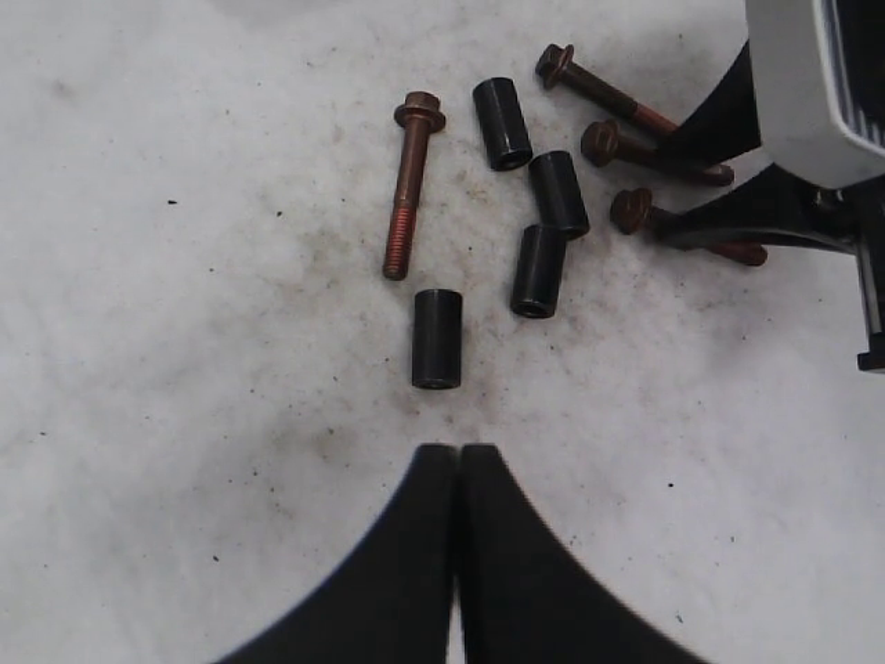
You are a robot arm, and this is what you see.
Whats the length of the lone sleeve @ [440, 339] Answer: End to end, the lone sleeve @ [440, 339] spans about 3.5 cm.
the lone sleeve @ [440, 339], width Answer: The real width of the lone sleeve @ [440, 339] is roughly 1.7 cm.
